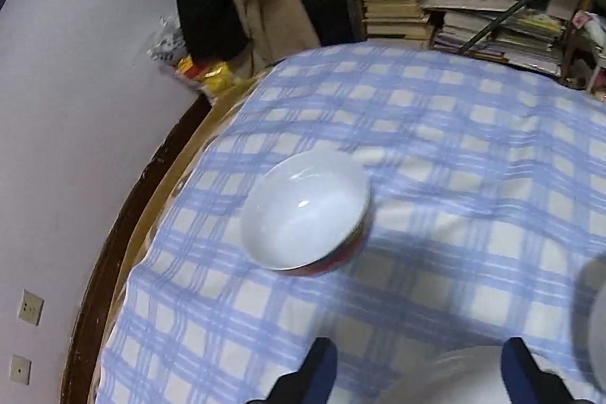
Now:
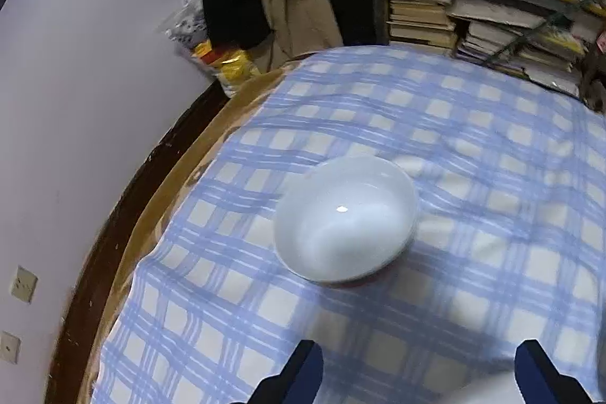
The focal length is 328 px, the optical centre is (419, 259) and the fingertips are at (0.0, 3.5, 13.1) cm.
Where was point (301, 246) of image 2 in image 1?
[264, 240]
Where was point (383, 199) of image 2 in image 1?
[339, 189]
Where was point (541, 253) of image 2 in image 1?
[504, 228]
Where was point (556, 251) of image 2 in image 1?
[520, 224]
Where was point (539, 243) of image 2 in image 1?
[502, 218]
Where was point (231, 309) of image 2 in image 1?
[211, 304]
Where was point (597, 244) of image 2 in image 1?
[566, 215]
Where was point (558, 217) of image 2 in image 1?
[521, 191]
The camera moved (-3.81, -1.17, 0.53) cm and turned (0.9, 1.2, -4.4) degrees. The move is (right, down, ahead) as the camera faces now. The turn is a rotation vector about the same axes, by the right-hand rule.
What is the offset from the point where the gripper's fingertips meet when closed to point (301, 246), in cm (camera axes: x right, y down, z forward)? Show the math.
Match in image 1: (264, 240)
Lens distortion: too large to triangulate
Depth by eye ≈ 25.7 cm
Right of the camera ≈ -9.8 cm
Down from the camera ≈ -1.0 cm
From the fingertips = (right, down, depth) - fingertips = (-9.8, -1.0, 25.7) - (0.0, 3.5, 13.1) = (-9.8, -4.5, 12.6) cm
Would closing now pinch that exact spot? no
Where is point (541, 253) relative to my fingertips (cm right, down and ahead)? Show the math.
Match in image 1: (504, 228)
Lens distortion: too large to triangulate
Depth by eye ≈ 27.9 cm
Right of the camera ≈ 10.9 cm
Down from the camera ≈ -0.6 cm
From the fingertips = (right, down, depth) - fingertips = (10.9, -0.6, 27.9) - (0.0, 3.5, 13.1) = (10.9, -4.1, 14.8) cm
Would closing now pinch that exact spot? no
